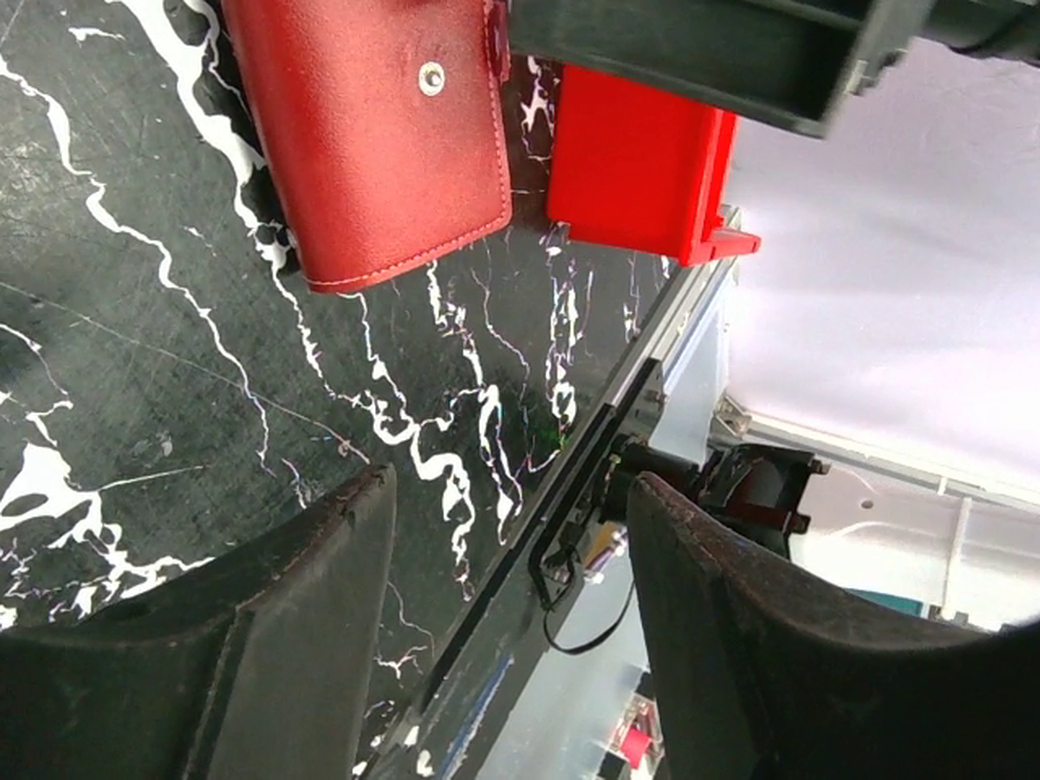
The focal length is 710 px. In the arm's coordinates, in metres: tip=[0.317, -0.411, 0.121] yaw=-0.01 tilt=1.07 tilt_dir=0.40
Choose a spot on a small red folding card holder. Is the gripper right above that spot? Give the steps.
Small red folding card holder: pixel (376, 73)
Going straight down, the gripper lands at: (187, 363)
Gap right in the image ≈ 0.051 m
Gap up in the image ≈ 0.072 m
Image right, in the arm's axes = (cos(yaw), sin(yaw)) = (cos(-0.01), sin(-0.01)) = (1.000, -0.010)
Image up, in the arm's axes = (-sin(yaw), cos(yaw)) = (0.010, 1.000)
Move = gap right * image right + gap up * image up = 0.051 * (1.000, -0.010) + 0.072 * (0.010, 1.000) = (0.052, 0.071) m
Target = tip + move = (0.317, -0.411) + (0.052, 0.071) = (0.369, -0.340) m
Length of the move = sqrt(0.052^2 + 0.071^2) = 0.088 m
Lined up (within 0.02 m)? 0.088 >= 0.02, so no
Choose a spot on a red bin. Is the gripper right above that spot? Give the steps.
Red bin: pixel (644, 142)
Going straight down, the gripper lands at: (187, 363)
Gap right in the image ≈ 0.205 m
Gap up in the image ≈ 0.034 m
Image right, in the arm's axes = (cos(yaw), sin(yaw)) = (cos(-0.01), sin(-0.01)) = (1.000, -0.010)
Image up, in the arm's axes = (-sin(yaw), cos(yaw)) = (0.010, 1.000)
Move = gap right * image right + gap up * image up = 0.205 * (1.000, -0.010) + 0.034 * (0.010, 1.000) = (0.205, 0.032) m
Target = tip + move = (0.317, -0.411) + (0.205, 0.032) = (0.522, -0.379) m
Length of the move = sqrt(0.205^2 + 0.032^2) = 0.207 m
Lined up (within 0.02 m)? 0.207 >= 0.02, so no
